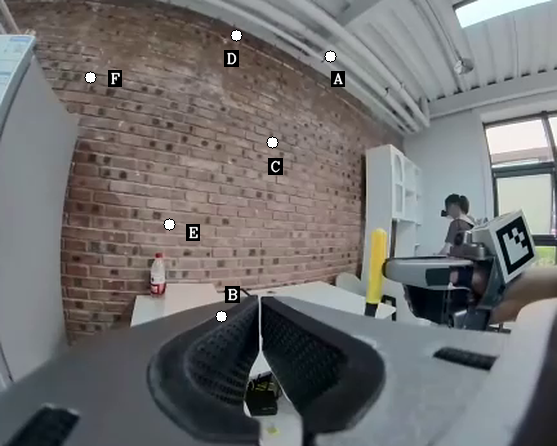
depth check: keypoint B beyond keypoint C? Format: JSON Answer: {"answer": false}
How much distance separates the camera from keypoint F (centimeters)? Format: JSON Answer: {"answer_cm": 54.4}
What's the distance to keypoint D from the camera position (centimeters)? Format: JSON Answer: {"answer_cm": 98.3}
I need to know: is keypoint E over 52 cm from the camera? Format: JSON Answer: {"answer": true}
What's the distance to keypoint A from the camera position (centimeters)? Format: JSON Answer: {"answer_cm": 126.6}
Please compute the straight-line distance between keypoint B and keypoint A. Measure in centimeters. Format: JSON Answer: {"answer_cm": 190.1}
